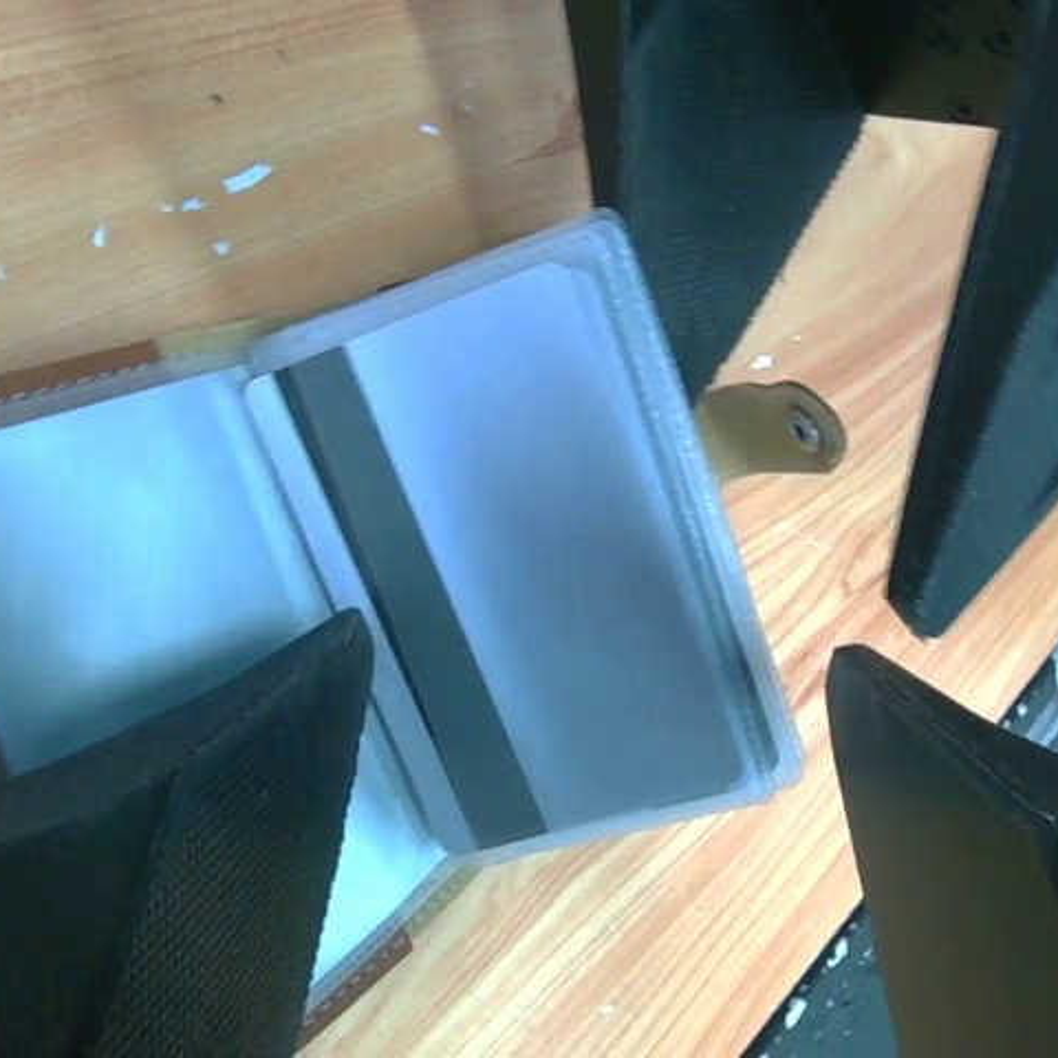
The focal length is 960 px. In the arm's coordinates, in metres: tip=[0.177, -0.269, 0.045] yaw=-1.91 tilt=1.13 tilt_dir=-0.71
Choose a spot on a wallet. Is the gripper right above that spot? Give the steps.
Wallet: pixel (14, 552)
Spot straight below the gripper: (600, 657)
Error right in the image ~ -0.078 m
Error up in the image ~ 0.012 m
Image right, in the arm's axes = (cos(yaw), sin(yaw)) = (cos(-1.91), sin(-1.91)) = (-0.333, -0.943)
Image up, in the arm's axes = (-sin(yaw), cos(yaw)) = (0.943, -0.333)
Move = error right * image right + error up * image up = -0.078 * (-0.333, -0.943) + 0.012 * (0.943, -0.333) = (0.037, 0.070) m
New position = tip + move = (0.177, -0.269) + (0.037, 0.070) = (0.214, -0.199) m
Length of the move = sqrt(0.037**2 + 0.070**2) = 0.079 m
Lined up (within 0.02 m)? 0.079 >= 0.02, so no
